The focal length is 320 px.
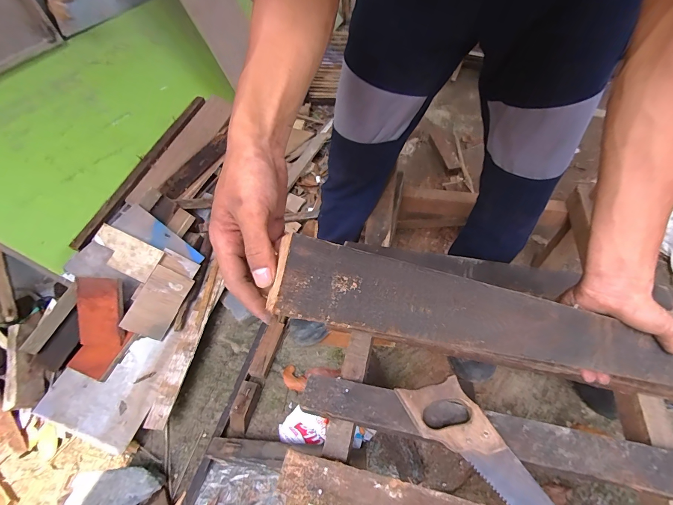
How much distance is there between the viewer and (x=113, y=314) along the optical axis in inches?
32.63

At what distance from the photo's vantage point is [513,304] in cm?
29.8

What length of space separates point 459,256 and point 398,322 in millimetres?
468

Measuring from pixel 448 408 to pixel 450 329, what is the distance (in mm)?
310

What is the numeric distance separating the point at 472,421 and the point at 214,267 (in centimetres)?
82.5

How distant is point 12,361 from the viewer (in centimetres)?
79.2

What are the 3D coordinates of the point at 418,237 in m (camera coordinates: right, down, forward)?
(0.292, -0.054, 1.130)

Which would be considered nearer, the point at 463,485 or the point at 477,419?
the point at 477,419

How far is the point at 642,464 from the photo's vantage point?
0.458 m

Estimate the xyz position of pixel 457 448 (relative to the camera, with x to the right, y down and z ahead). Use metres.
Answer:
(0.173, 0.280, 0.452)

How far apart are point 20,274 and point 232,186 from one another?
44.93 inches

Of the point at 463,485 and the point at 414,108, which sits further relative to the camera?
the point at 463,485

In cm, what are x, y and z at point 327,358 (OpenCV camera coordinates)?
(-2.3, 29.9, 89.1)

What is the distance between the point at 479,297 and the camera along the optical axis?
28.6cm

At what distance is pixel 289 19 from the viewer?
29.7cm

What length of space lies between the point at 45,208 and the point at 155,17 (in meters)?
0.878

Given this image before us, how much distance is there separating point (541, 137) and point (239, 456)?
0.850 m

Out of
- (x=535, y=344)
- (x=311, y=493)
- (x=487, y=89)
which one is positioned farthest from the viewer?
(x=487, y=89)

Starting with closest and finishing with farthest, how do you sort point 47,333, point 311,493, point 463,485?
point 311,493 < point 463,485 < point 47,333

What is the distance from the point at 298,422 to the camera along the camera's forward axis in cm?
75.5

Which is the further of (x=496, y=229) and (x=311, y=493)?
(x=496, y=229)

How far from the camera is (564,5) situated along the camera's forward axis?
0.373 meters

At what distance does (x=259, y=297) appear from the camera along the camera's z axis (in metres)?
0.258
